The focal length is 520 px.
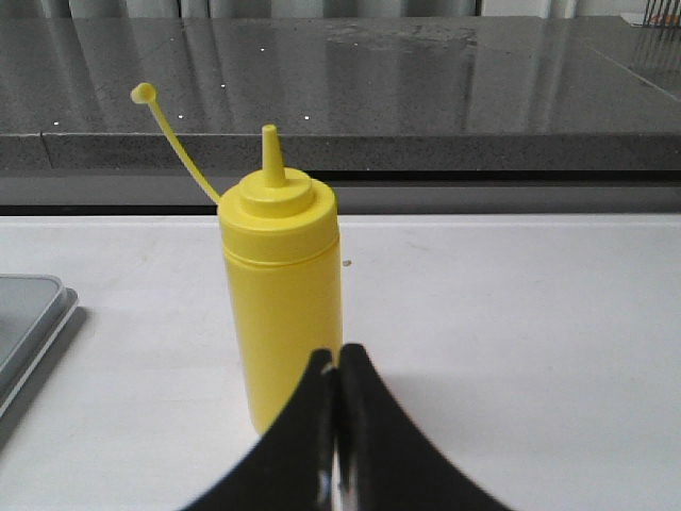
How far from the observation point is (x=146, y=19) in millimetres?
1037

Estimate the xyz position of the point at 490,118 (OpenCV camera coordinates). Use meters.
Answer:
(0.163, -0.133, 0.563)

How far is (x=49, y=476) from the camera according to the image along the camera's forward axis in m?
0.320

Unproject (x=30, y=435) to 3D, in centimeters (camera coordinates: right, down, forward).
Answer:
(-19.9, 12.5, 34.3)

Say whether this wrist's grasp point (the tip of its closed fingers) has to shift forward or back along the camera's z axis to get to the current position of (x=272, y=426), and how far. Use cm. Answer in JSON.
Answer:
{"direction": "back", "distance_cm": 3.5}

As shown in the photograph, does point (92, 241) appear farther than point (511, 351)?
Yes

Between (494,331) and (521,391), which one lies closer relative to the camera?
(521,391)

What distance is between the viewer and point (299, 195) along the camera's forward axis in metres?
0.255

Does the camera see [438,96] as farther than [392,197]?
Yes

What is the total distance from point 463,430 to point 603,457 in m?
0.085

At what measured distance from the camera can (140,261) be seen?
51.1 cm

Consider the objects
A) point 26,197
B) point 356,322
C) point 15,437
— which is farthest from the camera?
point 26,197

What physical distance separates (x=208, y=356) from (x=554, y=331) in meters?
0.274

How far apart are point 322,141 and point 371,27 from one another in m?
0.536

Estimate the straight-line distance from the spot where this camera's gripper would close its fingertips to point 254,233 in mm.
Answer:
140

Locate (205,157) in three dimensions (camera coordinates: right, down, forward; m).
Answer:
(-0.135, -0.089, 0.542)

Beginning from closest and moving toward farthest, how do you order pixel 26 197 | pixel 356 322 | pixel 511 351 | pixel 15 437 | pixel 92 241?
pixel 15 437 → pixel 511 351 → pixel 356 322 → pixel 92 241 → pixel 26 197

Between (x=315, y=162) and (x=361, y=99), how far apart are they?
0.129 m

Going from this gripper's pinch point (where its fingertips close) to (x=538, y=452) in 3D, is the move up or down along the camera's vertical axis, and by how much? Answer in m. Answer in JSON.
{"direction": "down", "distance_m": 0.099}

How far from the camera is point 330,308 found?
283 mm

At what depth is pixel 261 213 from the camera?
252 millimetres

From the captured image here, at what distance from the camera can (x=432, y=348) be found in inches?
16.05

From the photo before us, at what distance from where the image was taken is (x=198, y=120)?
56.4cm

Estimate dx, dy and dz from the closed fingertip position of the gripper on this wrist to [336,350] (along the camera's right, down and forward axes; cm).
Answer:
(-0.3, 3.1, 19.0)

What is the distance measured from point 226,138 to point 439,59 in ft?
1.300

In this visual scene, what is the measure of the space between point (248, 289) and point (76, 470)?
0.174m

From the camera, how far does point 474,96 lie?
2.059 ft
